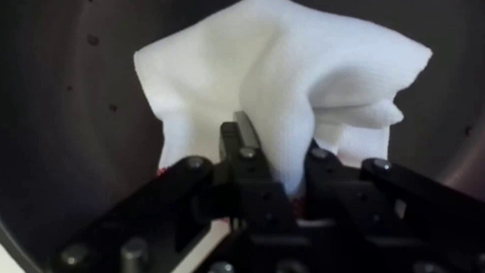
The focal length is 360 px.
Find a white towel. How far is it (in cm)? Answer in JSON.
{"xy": [286, 62], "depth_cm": 13.6}
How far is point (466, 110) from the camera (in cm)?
21.0
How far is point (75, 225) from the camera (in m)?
0.197
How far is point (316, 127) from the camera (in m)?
0.156
